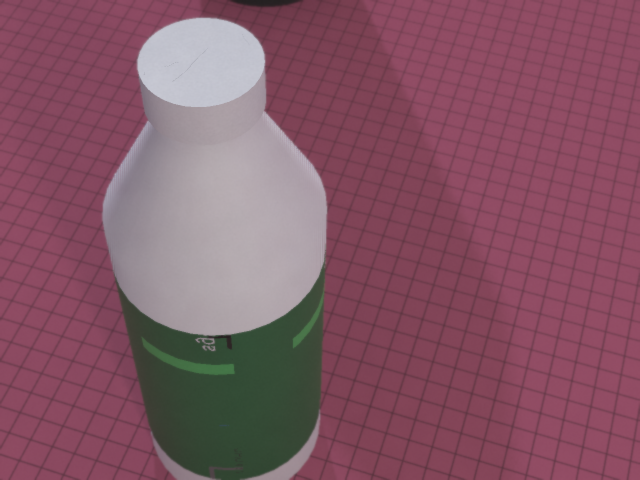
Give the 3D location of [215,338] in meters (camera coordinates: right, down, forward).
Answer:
(-0.028, 0.027, 0.300)

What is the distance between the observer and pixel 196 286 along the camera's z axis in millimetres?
283

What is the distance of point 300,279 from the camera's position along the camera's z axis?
29.7cm

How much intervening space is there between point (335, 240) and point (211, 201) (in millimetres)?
184

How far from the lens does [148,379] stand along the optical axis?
33.8 cm

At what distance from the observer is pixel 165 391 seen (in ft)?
1.095

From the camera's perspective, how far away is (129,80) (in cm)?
50.6

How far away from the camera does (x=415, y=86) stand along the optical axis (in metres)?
0.507

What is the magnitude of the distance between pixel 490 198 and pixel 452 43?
3.76 inches

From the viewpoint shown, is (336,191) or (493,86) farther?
(493,86)

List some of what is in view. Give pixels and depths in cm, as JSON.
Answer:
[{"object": "bottle", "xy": [219, 261], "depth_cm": 28.0}]

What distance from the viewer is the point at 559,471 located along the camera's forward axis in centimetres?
39.2

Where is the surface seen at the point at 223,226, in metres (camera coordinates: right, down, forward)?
(-0.024, -0.003, 0.276)

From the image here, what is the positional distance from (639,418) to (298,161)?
7.42 inches

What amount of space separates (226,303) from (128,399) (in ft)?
0.445

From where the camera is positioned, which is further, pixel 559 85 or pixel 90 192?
pixel 559 85

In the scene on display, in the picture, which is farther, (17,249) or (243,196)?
(17,249)

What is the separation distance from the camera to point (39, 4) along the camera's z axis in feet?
1.760
